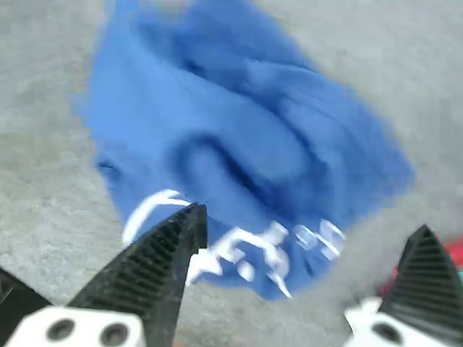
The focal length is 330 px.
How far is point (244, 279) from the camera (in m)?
0.25
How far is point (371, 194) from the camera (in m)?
0.22
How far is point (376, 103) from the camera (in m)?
0.20
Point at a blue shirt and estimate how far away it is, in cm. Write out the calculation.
Location: (239, 152)
Endpoints: (97, 42), (336, 257)
Apparent size = √((336 - 97)² + (257 - 42)²) = 321 px
Physical size ≈ 21.2 cm
Distance = focal length × physical size / apparent size = 330 × 21.2 / 321 = 21.8 cm
